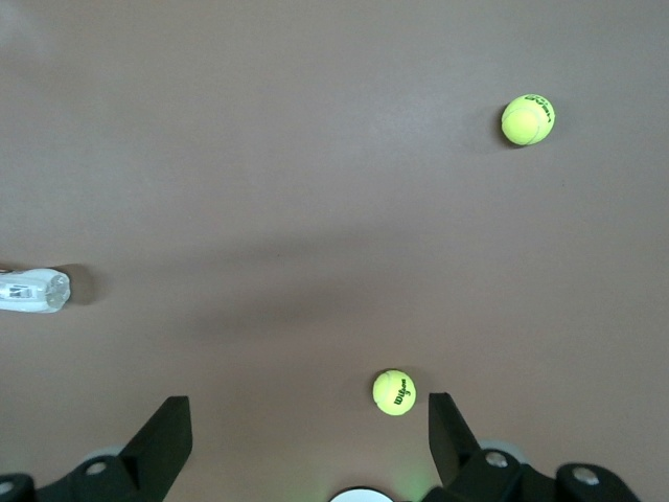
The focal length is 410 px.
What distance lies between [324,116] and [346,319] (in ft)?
1.04

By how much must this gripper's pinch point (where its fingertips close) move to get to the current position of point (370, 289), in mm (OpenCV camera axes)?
(64, -2, 480)

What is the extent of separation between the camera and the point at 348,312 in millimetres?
654

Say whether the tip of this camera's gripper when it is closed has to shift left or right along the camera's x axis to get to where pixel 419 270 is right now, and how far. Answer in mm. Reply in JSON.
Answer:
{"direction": "right", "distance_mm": 140}

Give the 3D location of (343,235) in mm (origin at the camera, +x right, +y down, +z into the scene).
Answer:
(10, -26, 629)

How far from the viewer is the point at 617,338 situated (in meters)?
0.63

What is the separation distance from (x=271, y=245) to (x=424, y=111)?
0.31 m

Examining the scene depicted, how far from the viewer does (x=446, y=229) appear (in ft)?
2.02

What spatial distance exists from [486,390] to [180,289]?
0.53 m

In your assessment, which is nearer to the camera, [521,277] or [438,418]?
[438,418]

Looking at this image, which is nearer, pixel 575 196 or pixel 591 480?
pixel 591 480

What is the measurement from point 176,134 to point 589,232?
2.106 feet

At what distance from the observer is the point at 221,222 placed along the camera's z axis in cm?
63.7

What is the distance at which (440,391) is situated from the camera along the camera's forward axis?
2.202 feet

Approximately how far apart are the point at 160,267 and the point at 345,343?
12.91 inches

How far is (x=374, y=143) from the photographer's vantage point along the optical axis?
59.8 centimetres

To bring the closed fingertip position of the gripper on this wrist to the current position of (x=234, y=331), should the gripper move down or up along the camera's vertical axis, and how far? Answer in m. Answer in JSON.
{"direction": "down", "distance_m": 0.071}

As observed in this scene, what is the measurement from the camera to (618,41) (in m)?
0.55

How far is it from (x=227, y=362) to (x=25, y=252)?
38.4cm

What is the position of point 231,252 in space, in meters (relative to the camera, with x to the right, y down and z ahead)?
(-0.169, 0.000, 0.646)

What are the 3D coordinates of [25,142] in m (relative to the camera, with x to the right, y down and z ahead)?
(-0.491, -0.173, 0.632)

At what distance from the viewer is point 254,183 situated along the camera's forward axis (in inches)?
24.47

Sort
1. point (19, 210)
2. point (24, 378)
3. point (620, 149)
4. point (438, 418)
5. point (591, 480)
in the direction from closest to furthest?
point (591, 480), point (438, 418), point (620, 149), point (19, 210), point (24, 378)

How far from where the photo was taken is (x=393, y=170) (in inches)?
23.78

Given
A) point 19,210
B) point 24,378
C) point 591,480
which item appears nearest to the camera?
point 591,480

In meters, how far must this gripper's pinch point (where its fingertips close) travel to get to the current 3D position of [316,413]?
0.57
